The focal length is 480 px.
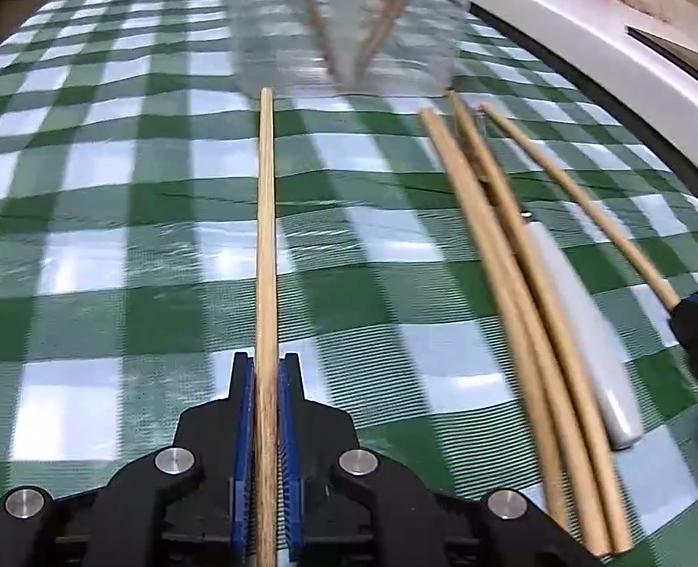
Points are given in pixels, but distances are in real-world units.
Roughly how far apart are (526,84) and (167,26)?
293 millimetres

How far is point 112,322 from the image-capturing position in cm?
13.6

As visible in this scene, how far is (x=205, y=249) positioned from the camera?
0.540 feet

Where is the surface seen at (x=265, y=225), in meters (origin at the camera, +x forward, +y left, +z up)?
(0.174, 0.030, 0.021)

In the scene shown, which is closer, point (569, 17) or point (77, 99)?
point (77, 99)

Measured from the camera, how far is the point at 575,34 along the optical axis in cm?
34.2

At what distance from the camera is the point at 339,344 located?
0.477 ft

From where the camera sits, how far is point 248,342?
141 millimetres

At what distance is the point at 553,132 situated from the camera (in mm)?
285

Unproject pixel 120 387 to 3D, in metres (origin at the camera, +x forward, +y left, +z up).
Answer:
(0.122, 0.063, -0.030)

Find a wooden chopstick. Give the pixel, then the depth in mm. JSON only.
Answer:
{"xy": [265, 238], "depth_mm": 170}

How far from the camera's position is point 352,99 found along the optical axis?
266mm

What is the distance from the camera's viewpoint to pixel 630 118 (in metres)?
0.316

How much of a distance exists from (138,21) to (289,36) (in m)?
0.202

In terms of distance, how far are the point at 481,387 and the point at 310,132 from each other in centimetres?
15.0

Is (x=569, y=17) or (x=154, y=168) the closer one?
(x=154, y=168)

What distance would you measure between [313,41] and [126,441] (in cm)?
22.4

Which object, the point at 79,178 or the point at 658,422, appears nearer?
the point at 658,422
